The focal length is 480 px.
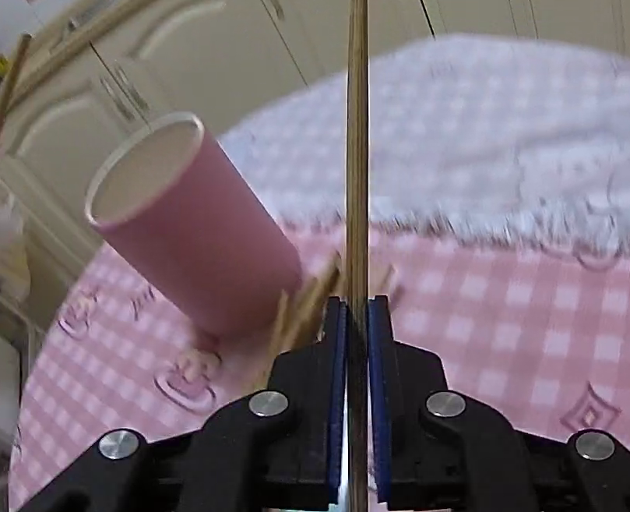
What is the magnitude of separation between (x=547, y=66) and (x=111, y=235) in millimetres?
310

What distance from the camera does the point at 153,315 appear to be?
33.4 cm

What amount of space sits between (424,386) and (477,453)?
23 millimetres

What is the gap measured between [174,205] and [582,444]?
194 mm

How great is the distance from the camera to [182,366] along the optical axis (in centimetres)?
29.1

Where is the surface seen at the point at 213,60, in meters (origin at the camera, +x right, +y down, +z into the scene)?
(-0.269, -0.495, 1.151)

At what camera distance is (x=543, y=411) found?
18.1 cm

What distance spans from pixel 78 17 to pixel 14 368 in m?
1.095

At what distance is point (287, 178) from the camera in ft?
1.171

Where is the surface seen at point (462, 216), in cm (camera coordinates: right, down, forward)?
(8.1, -2.1, 25.8)

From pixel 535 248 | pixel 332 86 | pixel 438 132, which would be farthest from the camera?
pixel 332 86

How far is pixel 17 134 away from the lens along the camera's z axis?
105.2 centimetres

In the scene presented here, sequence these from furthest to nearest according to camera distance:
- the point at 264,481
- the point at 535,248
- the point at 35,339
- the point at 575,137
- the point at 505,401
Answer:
the point at 35,339
the point at 575,137
the point at 535,248
the point at 505,401
the point at 264,481

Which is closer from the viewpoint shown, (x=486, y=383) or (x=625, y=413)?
(x=625, y=413)

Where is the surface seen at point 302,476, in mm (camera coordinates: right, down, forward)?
(-3, 36, 72)

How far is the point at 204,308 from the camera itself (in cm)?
26.7

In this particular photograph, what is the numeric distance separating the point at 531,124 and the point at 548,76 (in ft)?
0.179

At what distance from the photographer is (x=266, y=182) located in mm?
366

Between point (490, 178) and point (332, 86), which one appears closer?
point (490, 178)

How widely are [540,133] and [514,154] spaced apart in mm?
24

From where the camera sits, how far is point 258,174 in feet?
1.246

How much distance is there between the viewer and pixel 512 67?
32.0cm

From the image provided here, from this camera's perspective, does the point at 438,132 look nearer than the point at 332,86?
Yes
